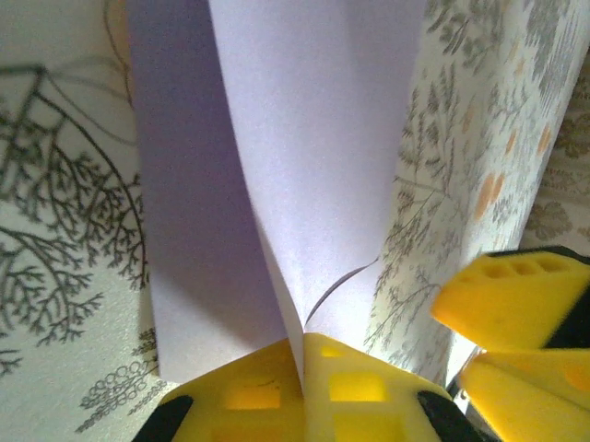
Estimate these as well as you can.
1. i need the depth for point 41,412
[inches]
2.4
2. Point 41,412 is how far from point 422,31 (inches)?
5.7
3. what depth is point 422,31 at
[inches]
4.8
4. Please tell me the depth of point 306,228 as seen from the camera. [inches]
4.2
